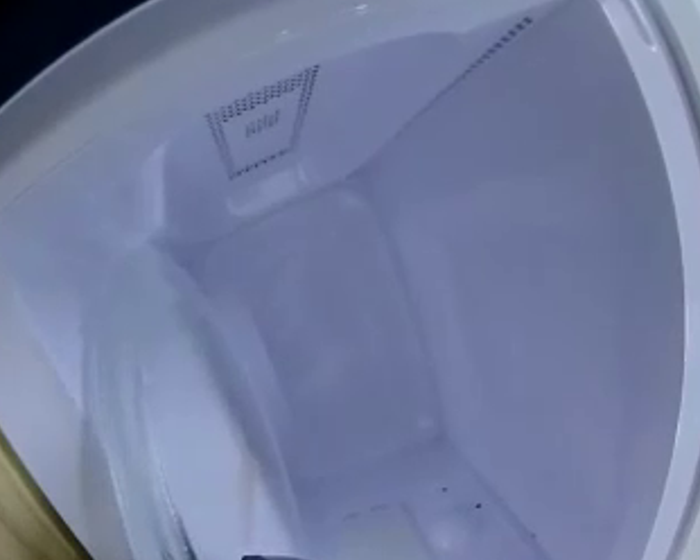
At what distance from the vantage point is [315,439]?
1.105 feet

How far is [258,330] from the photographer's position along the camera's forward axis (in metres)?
0.322

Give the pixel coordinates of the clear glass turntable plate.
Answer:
(150, 443)

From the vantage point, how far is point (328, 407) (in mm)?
341

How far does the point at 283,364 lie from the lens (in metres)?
0.330
